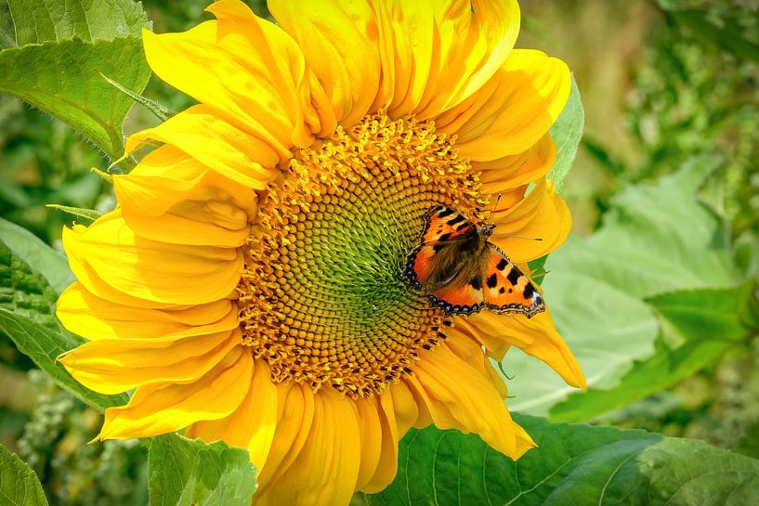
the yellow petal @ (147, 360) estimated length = 58 mm
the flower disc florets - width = 103 mm
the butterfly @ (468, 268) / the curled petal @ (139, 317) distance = 117 mm
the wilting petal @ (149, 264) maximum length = 59 mm
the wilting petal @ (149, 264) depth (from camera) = 423 mm
